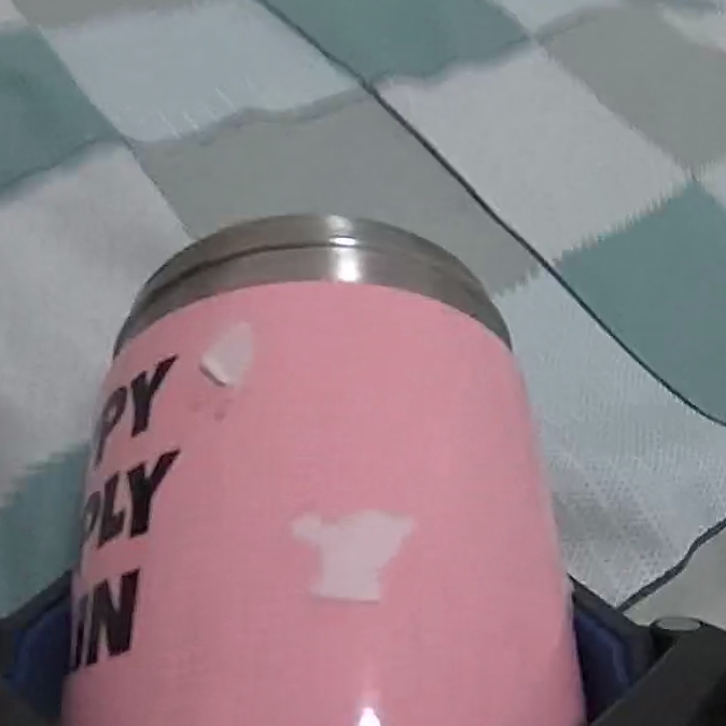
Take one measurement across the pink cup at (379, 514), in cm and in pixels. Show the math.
Real size ~ 6.1 cm
Edge pixels: (82, 522), (551, 510)
Size in the image = sqrt((551 - 82)**2 + (522 - 510)**2) = 469 px
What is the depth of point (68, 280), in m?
0.20
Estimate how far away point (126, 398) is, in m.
0.11
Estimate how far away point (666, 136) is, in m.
0.31
